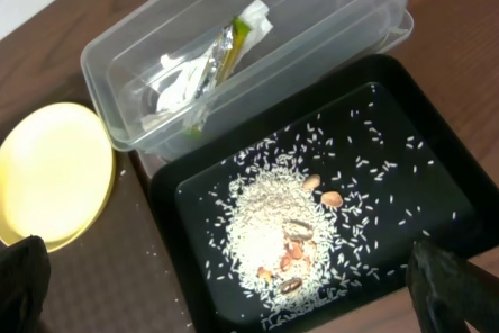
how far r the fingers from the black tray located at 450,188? 29.4 cm in a straight line.
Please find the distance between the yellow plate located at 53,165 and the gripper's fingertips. approx 42.2 cm
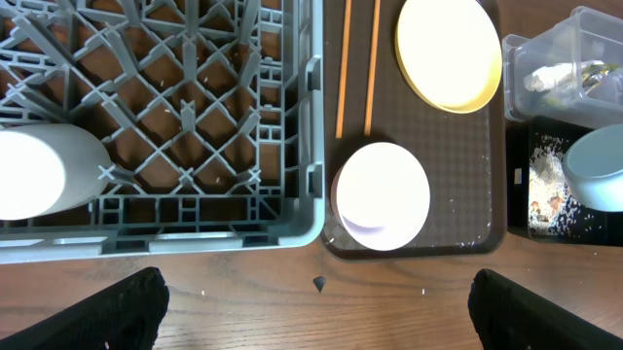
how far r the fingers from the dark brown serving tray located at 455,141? 41.8 cm in a straight line.
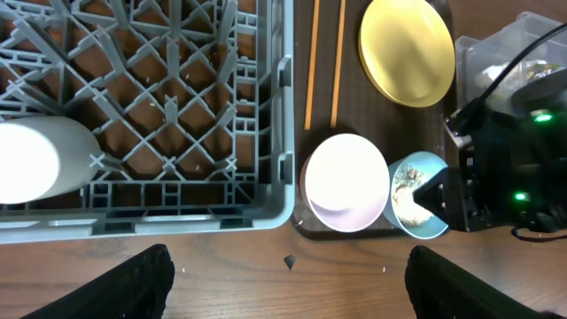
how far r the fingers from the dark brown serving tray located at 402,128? 40.5 cm in a straight line.
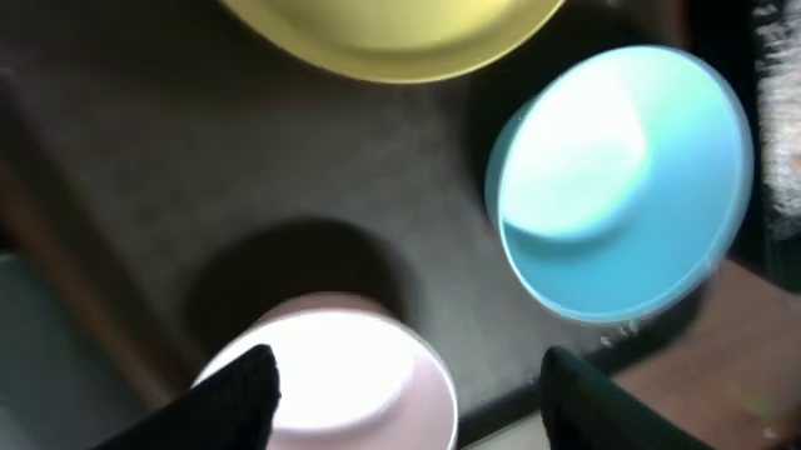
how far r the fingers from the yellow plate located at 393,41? 15.0 cm in a straight line.
